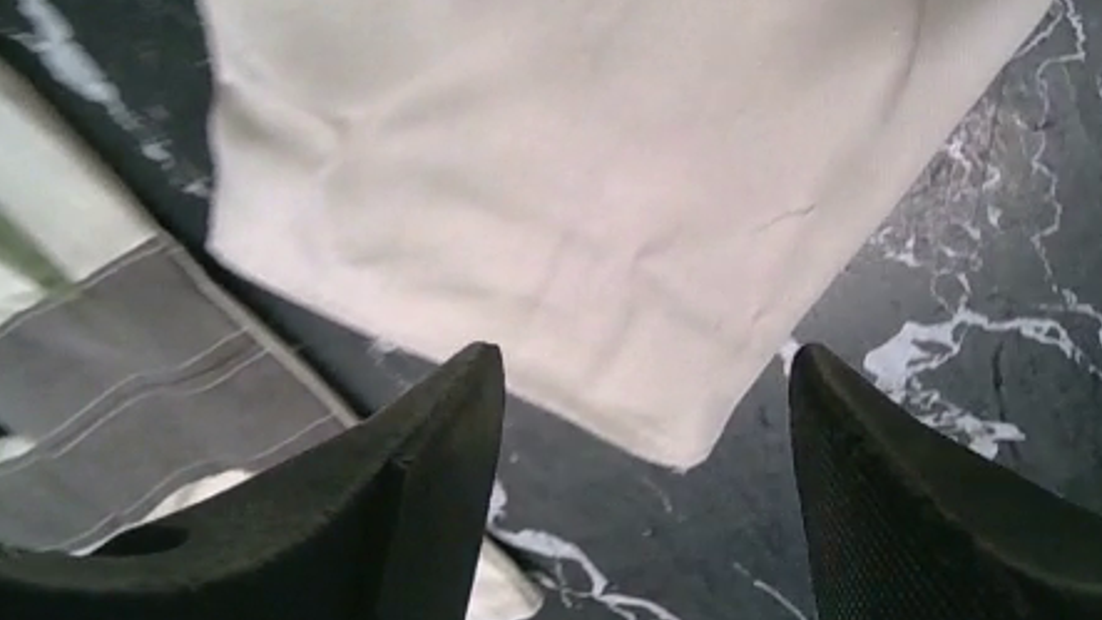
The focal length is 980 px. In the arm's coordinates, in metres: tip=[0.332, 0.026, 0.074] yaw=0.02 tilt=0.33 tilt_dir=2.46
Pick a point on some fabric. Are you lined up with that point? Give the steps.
Fabric: pixel (23, 285)
Where the gripper would land: (723, 165)
Gap right in the image ≈ -0.181 m
Gap up in the image ≈ -0.058 m
Image right, in the arm's axes = (cos(yaw), sin(yaw)) = (cos(0.02), sin(0.02)) = (1.000, 0.020)
Image up, in the arm's axes = (-sin(yaw), cos(yaw)) = (-0.020, 1.000)
Move = gap right × image right + gap up × image up = -0.181 × (1.000, 0.020) + (-0.058) × (-0.020, 1.000) = (-0.180, -0.062) m
New position = tip + move = (0.332, 0.026) + (-0.180, -0.062) = (0.152, -0.036) m
Distance to move = √((-0.180)² + (-0.062)²) = 0.190 m
Lined up (within 0.02 m)? 0.190 ≥ 0.02, so no
